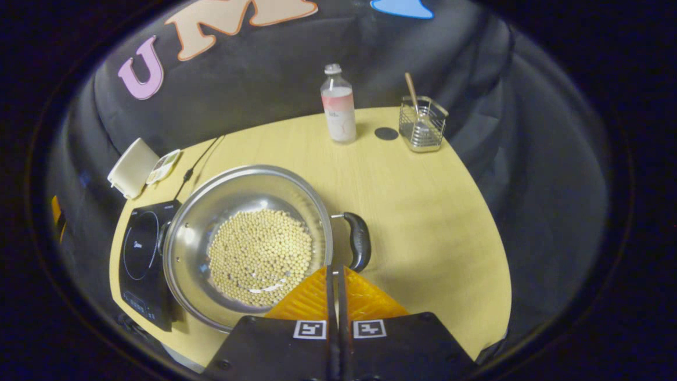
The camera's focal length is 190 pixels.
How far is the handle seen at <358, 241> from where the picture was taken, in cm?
The handle seen at <358, 241> sits about 18.8 cm away.
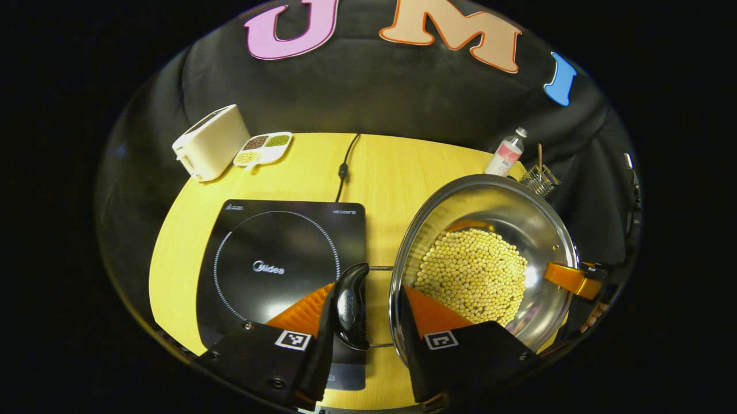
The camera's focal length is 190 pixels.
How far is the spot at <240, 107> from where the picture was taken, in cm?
The spot at <240, 107> sits about 37.0 cm away.
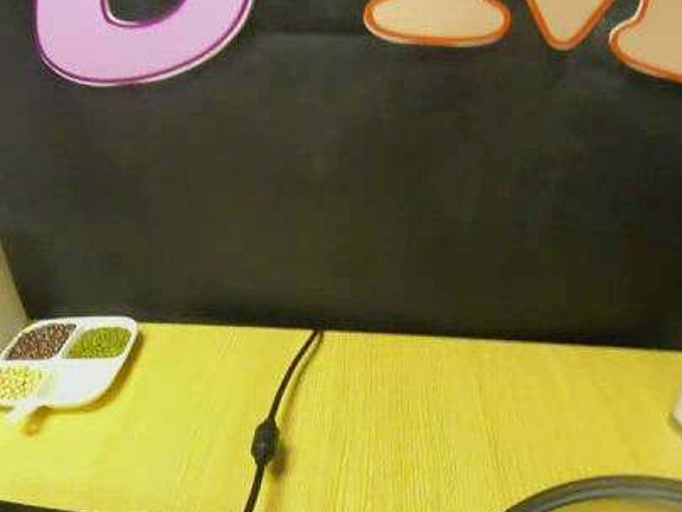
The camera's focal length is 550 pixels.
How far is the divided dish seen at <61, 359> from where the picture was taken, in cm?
The divided dish seen at <61, 359> sits about 49.9 cm away.
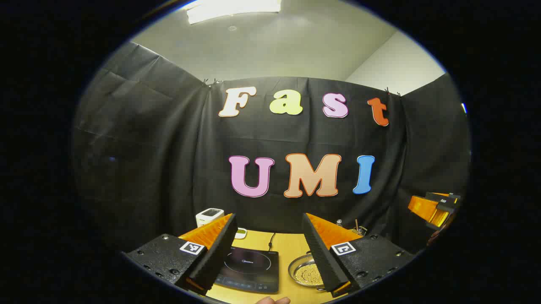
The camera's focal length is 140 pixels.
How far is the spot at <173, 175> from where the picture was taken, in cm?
The spot at <173, 175> sits about 72.7 cm away.
